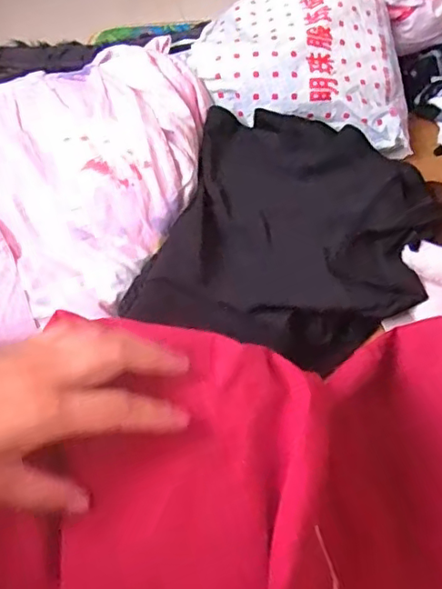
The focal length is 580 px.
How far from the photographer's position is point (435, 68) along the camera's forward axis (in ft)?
3.014

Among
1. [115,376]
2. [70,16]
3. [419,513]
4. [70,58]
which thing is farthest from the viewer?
[70,16]

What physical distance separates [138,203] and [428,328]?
345mm

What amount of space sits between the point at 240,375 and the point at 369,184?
1.437ft

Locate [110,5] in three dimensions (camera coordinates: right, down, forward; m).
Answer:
(-0.261, -0.682, 1.285)

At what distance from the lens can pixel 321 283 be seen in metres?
0.666

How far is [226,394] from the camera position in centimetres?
36.6

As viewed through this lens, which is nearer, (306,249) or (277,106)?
(306,249)

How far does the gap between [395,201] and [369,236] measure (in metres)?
0.061

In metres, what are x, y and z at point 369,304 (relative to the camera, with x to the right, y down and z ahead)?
(0.167, 0.009, 0.667)

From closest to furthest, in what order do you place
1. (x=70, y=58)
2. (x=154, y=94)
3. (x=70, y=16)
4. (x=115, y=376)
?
(x=115, y=376)
(x=154, y=94)
(x=70, y=58)
(x=70, y=16)

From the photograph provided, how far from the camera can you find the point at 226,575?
329mm

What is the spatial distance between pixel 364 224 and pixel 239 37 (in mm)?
318

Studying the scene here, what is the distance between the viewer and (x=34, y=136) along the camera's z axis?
0.676 meters

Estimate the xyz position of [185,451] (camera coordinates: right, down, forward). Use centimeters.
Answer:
(-2.0, 8.8, 34.7)

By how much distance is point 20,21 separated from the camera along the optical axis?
4.044 ft

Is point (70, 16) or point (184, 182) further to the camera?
point (70, 16)

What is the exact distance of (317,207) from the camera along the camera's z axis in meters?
0.722

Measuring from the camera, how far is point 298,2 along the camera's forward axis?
80.3 centimetres

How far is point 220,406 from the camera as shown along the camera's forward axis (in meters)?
0.362

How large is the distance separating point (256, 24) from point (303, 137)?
18.7cm

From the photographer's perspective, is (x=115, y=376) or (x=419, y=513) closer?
(x=115, y=376)

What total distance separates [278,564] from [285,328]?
0.297m
